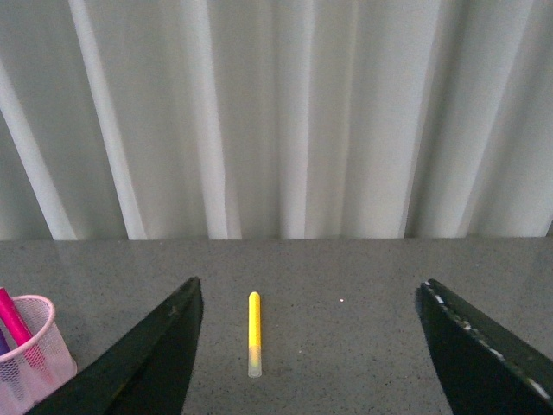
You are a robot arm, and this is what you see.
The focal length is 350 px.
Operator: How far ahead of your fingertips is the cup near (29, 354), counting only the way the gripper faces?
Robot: Around 5.5in to go.
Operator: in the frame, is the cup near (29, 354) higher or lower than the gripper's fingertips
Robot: In the frame, the cup near (29, 354) appears lower than the gripper's fingertips.
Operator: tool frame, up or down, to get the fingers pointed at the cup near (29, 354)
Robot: It's down.
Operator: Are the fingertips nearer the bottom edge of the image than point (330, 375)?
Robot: Nope.
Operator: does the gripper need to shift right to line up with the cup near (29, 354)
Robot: nope
